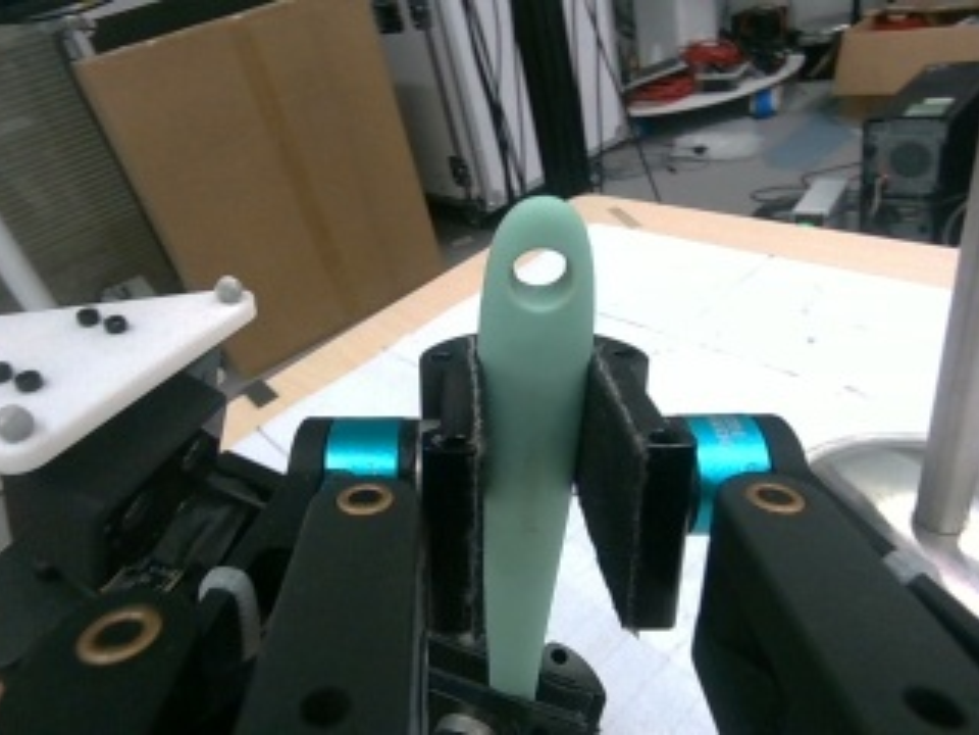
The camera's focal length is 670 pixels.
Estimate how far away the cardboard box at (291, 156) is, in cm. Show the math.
Physical size ~ 74.4 cm
Opposite edges: (155, 225), (393, 106)
Apparent size = sqrt((393 - 155)**2 + (225 - 106)**2) = 266 px
Distance from the camera = focal length * physical size / apparent size = 670 * 74.4 / 266 = 187.4 cm
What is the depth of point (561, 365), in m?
0.096
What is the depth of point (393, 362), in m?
0.546
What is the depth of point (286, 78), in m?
1.737
